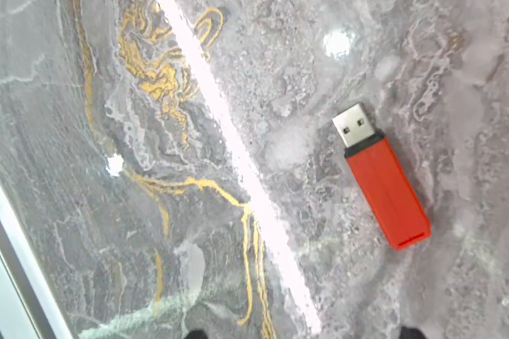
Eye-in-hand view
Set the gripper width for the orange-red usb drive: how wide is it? ~1.6 cm
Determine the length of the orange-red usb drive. ~5.2 cm
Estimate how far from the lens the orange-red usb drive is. ~15.3 cm
